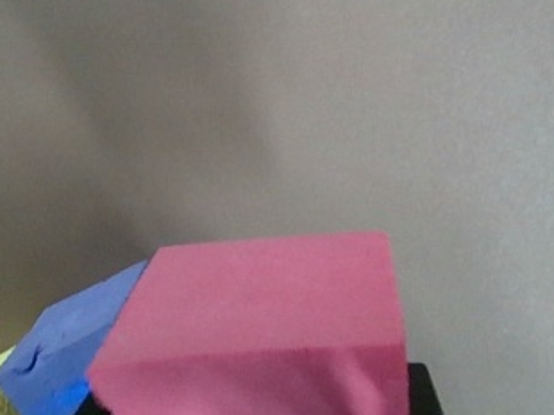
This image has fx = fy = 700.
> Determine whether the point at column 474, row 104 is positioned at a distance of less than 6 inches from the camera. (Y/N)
N
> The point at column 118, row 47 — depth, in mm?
302 millimetres.
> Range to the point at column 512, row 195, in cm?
About 31 centimetres from the camera.
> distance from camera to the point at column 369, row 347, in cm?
Looks like 13 centimetres.
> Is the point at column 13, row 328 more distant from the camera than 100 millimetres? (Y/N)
Y
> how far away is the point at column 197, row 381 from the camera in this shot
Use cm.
Somewhere near 13 centimetres.
